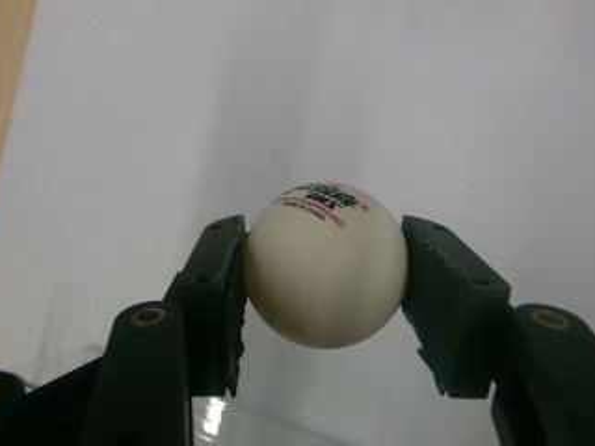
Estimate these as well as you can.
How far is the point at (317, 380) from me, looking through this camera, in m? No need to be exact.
About 0.26 metres.
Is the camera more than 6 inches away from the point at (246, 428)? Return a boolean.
True
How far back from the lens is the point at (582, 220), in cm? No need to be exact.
It's roughly 23 centimetres from the lens.
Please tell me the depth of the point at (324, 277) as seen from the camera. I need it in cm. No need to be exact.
Maybe 7 centimetres.
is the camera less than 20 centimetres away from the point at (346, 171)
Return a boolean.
False
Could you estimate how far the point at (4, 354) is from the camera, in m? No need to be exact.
Depth: 0.33 metres.
